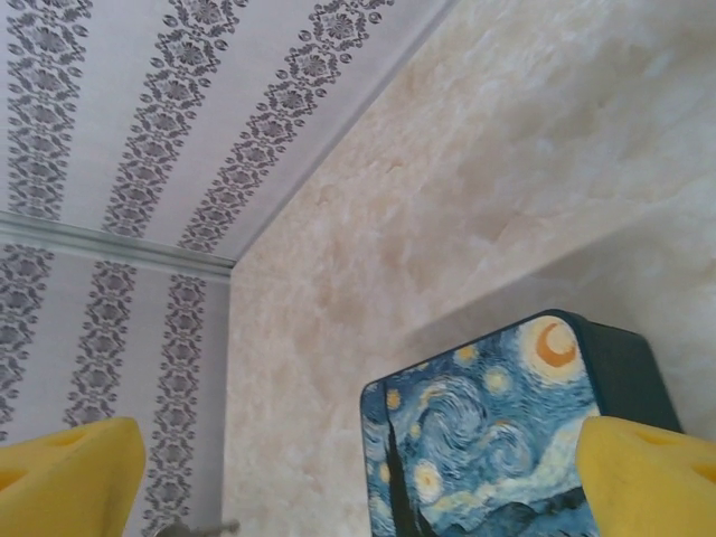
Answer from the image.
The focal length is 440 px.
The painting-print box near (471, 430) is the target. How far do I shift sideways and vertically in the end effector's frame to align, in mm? right by 60 millimetres / down by 104 millimetres
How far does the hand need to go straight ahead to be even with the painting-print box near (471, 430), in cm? 10.5 centimetres
